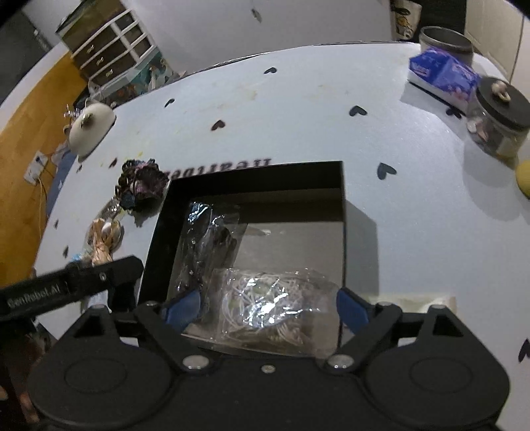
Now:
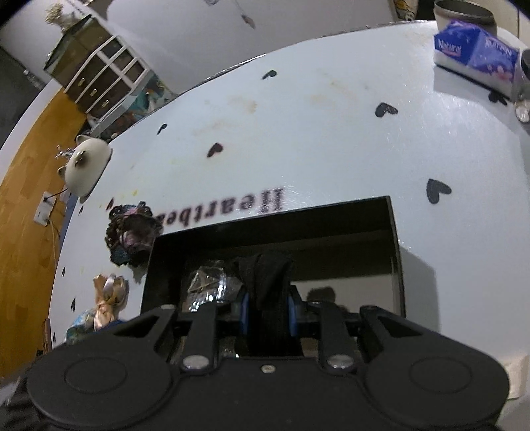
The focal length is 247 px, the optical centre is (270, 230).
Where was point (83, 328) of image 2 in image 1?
[82, 265]
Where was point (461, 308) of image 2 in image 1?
[396, 252]
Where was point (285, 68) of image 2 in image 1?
[284, 67]
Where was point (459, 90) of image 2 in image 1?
[422, 103]
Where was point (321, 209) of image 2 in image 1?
[298, 166]
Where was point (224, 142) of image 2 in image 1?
[226, 120]
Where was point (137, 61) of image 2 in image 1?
[146, 37]
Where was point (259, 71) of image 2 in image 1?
[262, 66]
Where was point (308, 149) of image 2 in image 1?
[294, 133]
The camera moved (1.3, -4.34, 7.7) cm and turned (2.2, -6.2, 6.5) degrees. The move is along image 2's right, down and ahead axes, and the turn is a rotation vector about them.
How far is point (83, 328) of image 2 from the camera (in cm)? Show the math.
In image 1: (82, 265)
Lens distortion: too large to triangulate
Estimated depth ~ 26.6 cm
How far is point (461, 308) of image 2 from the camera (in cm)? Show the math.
In image 1: (396, 252)
Lens distortion: too large to triangulate
Estimated depth ~ 13.7 cm
